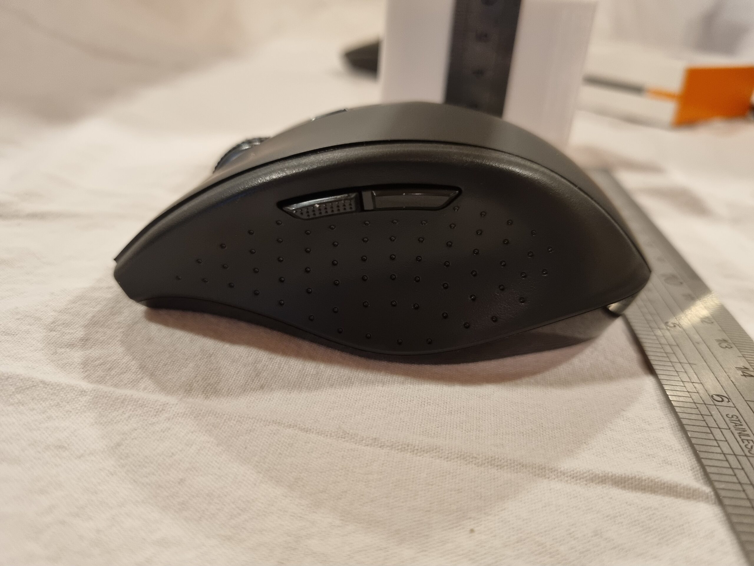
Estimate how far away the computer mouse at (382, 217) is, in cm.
13.3
